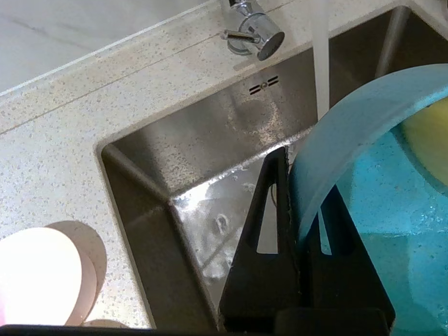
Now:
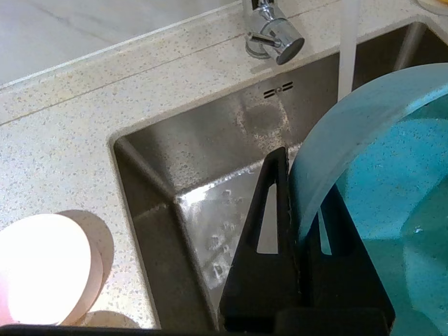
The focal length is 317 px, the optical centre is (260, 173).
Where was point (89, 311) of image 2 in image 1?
[86, 321]
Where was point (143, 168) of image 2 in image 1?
[133, 173]
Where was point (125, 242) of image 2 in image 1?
[117, 250]
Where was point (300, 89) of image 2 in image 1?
[286, 83]
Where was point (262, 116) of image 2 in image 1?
[251, 113]
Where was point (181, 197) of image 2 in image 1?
[176, 199]
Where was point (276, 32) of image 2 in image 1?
[255, 28]
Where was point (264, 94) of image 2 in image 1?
[250, 91]
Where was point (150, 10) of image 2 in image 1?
[128, 14]
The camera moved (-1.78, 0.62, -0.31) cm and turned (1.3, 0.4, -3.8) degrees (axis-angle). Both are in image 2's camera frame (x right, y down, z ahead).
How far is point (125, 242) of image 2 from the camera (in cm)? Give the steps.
Match in image 1: (117, 250)
Lens distortion: small
Corrected for the turn = (117, 250) rotated by (-1.3, -0.4, 3.8) degrees = (108, 248)
Parallax in x = 108 − 125 = -17 px
Pixels from centre = 108 − 260 = -152 px
Depth = (focal length × move right − pixels from centre × move ahead) / parallax = (317 × (-1.78) − (-152) × (-0.31)) / (-17) = (-564.26 − 47.12) / (-17) = -611.38 / (-17) = 36.0 cm
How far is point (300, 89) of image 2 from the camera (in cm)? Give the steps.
Match in image 1: (286, 83)
Lens distortion: small
Corrected for the turn = (286, 83) rotated by (-1.3, -0.4, 3.8) degrees = (289, 93)
Parallax in x = 289 − 300 = -11 px
Pixels from centre = 289 − 260 = 29 px
Depth = (focal length × move right − pixels from centre × move ahead) / parallax = (317 × (-1.78) − 29 × (-0.31)) / (-11) = (-564.26 − (-8.99)) / (-11) = -555.27 / (-11) = 50.5 cm
